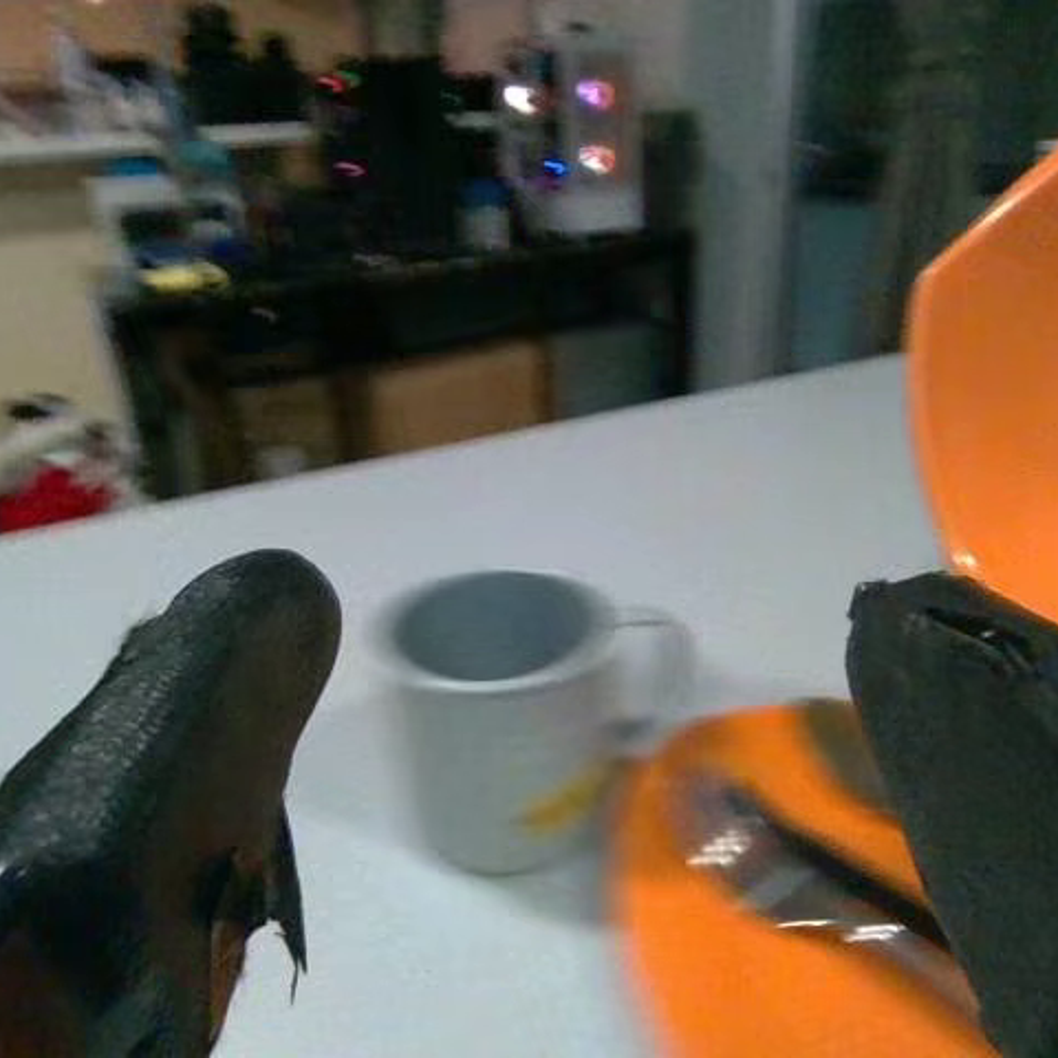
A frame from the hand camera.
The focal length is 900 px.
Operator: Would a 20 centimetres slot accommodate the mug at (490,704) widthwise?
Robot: yes
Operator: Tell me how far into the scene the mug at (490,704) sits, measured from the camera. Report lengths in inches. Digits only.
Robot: 11.1
